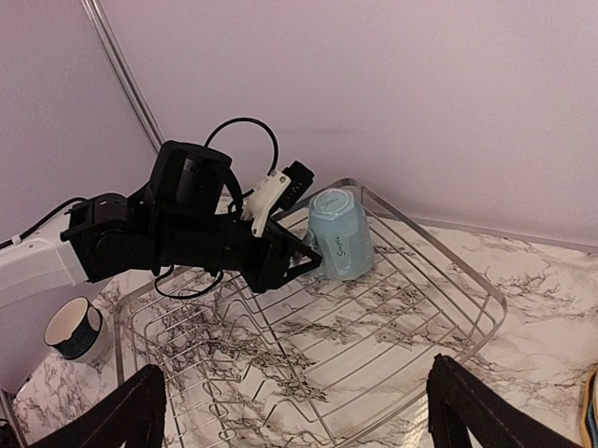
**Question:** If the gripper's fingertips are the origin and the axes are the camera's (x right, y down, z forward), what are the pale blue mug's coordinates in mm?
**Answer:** (55, -46, 296)

